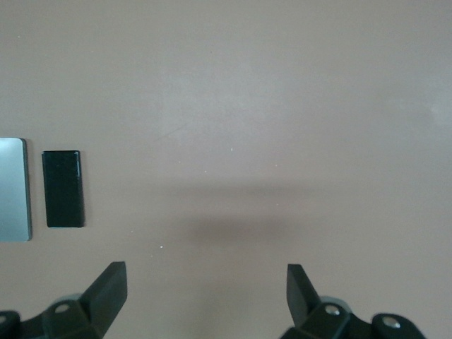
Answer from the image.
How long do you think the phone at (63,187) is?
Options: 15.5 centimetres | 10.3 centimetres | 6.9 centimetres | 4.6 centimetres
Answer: 15.5 centimetres
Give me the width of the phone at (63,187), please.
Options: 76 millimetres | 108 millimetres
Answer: 76 millimetres
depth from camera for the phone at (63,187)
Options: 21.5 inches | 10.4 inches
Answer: 21.5 inches
